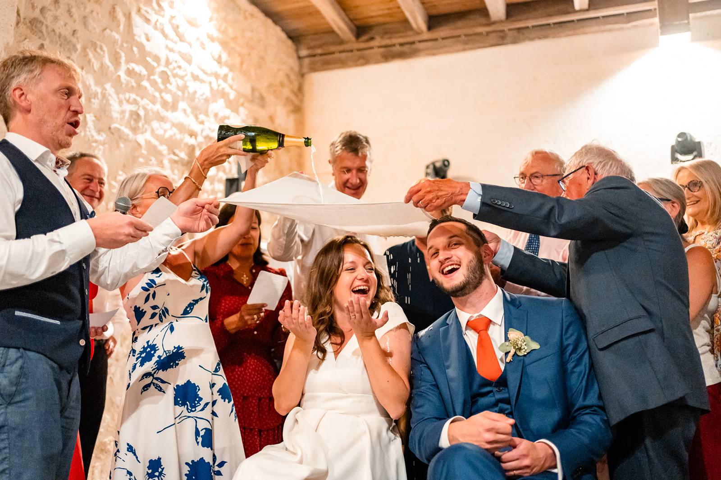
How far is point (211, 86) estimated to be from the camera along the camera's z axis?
603 centimetres

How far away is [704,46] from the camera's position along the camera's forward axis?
638 centimetres

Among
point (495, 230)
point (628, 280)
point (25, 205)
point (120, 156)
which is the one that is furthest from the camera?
point (495, 230)

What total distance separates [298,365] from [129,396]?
725 mm

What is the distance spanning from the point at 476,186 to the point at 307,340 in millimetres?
916

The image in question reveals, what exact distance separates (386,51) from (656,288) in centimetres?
546

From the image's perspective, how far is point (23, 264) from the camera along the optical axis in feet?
6.59

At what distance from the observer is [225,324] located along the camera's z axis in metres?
3.36

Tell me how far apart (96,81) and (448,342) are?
3208 mm

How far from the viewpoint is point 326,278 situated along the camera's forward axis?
3.10 meters

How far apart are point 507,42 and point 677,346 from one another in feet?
16.9

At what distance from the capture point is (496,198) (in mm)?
2553

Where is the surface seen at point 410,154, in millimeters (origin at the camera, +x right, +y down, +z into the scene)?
(531, -910, 7230)

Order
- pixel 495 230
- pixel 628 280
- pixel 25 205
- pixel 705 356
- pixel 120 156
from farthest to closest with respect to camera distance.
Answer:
pixel 495 230 → pixel 120 156 → pixel 705 356 → pixel 628 280 → pixel 25 205

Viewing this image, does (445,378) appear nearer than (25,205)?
No

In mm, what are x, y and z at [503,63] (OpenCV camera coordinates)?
(1480, -1829, 7016)

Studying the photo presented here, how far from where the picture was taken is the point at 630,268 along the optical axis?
258 cm

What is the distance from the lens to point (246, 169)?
3.23 metres

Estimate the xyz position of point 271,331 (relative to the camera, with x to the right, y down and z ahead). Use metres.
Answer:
(-0.47, 0.48, 3.56)

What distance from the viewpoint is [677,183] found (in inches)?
158

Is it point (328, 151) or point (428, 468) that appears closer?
point (428, 468)

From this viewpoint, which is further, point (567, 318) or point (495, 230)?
point (495, 230)

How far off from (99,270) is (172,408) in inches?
25.8
